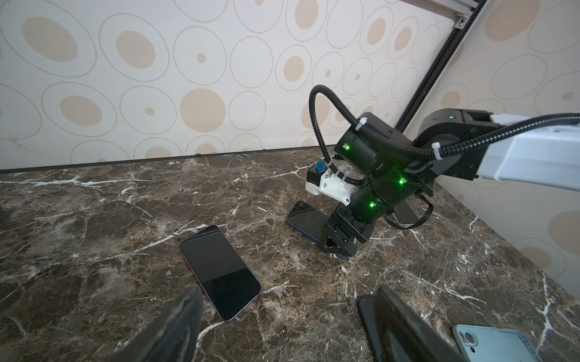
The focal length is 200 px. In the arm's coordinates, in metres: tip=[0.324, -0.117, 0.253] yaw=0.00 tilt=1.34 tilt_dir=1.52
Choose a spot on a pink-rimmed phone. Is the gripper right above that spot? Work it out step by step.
Pink-rimmed phone: pixel (220, 269)
Where the gripper would land: below the image
Offset right in the image ≈ -0.059 m
Offset up in the image ≈ 0.127 m
Image right, in the arm's axes = (cos(yaw), sin(yaw)) = (cos(0.00), sin(0.00)) = (1.000, 0.000)
Image up, in the arm's axes = (-sin(yaw), cos(yaw)) = (0.000, 1.000)
Move = offset right × image right + offset up × image up = -0.059 × (1.000, 0.000) + 0.127 × (0.000, 1.000) = (-0.059, 0.127) m
Goal = tip + move = (0.324, -0.117) + (-0.059, 0.127) = (0.265, 0.010) m
Distance to move = √((-0.059)² + 0.127²) = 0.140 m
Lined up (within 0.02 m)? 0.140 ≥ 0.02, so no
